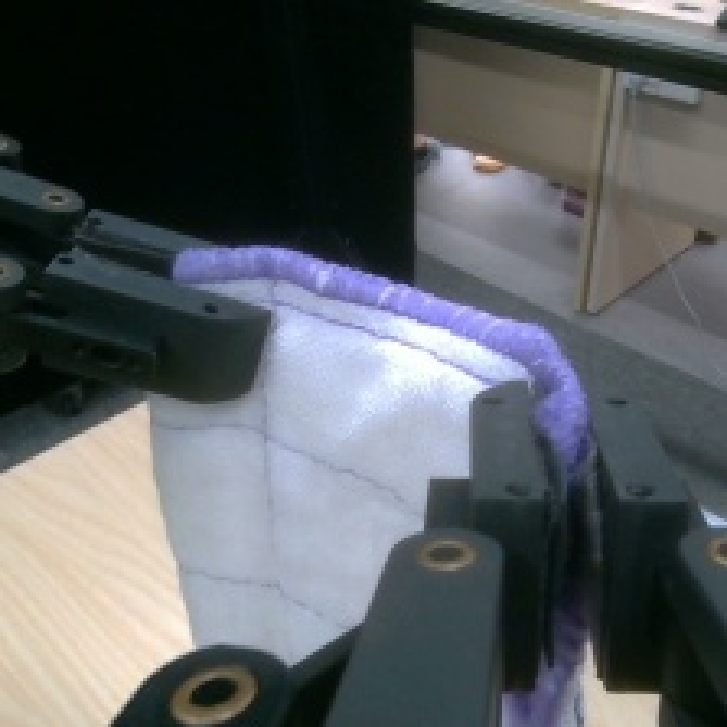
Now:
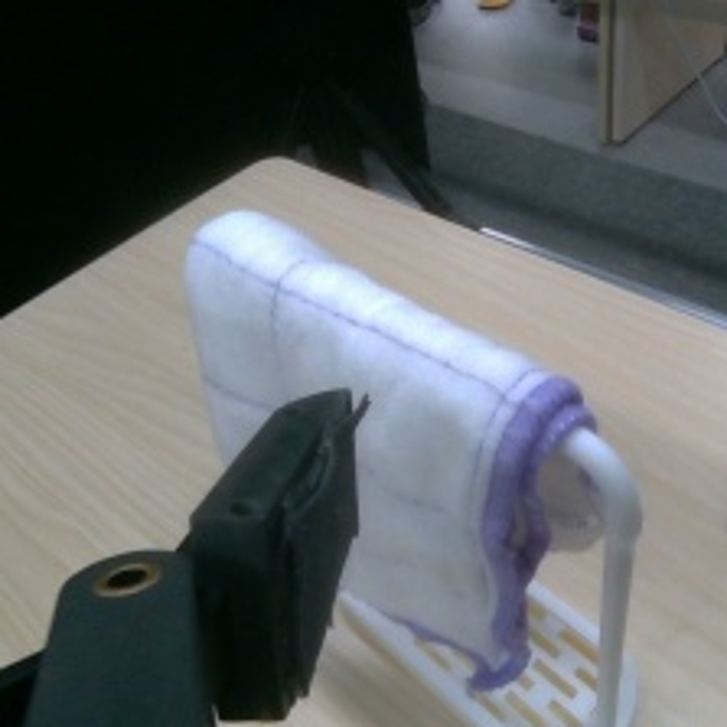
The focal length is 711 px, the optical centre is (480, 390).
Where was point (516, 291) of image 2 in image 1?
hidden
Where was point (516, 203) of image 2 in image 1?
hidden
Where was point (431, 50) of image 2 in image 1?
[428, 201]
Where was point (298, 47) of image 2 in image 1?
[305, 196]
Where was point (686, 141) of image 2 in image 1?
[653, 320]
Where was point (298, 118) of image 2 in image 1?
hidden
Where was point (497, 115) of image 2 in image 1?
[480, 271]
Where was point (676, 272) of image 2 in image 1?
hidden
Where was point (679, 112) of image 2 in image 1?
[649, 291]
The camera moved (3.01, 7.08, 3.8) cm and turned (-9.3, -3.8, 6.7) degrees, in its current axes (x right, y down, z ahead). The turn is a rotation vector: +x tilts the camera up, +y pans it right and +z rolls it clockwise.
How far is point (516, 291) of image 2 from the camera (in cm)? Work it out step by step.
Match in image 1: hidden, so can't triangulate
Estimated depth ≈ 48.3 cm
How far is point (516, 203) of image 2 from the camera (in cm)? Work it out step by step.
Match in image 1: hidden, so can't triangulate
Estimated depth ≈ 163.6 cm
